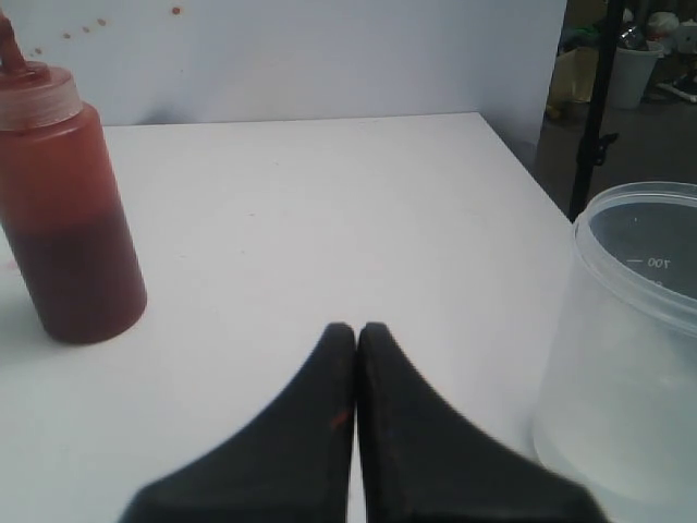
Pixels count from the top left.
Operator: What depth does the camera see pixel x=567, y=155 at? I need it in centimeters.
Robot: Around 233.6cm
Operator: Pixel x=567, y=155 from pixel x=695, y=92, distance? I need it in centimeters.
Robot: Around 107.6cm
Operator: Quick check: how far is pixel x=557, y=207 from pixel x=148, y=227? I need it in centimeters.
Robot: Around 39.4cm
